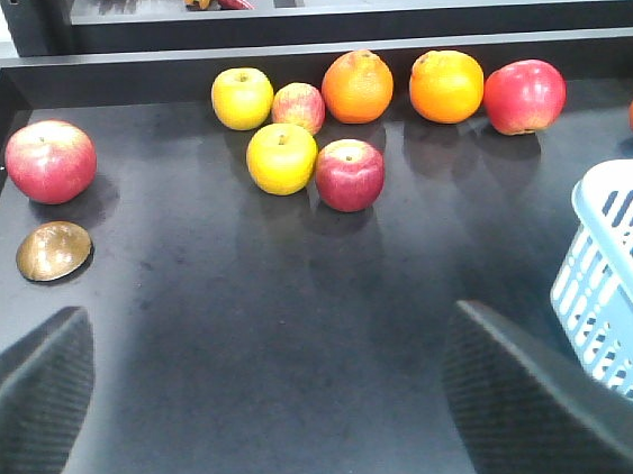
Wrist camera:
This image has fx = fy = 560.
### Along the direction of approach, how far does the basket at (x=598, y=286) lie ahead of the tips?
approx. 27.6 cm

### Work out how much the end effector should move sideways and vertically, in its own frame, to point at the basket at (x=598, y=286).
25.8 cm to the right and 15.2 cm down

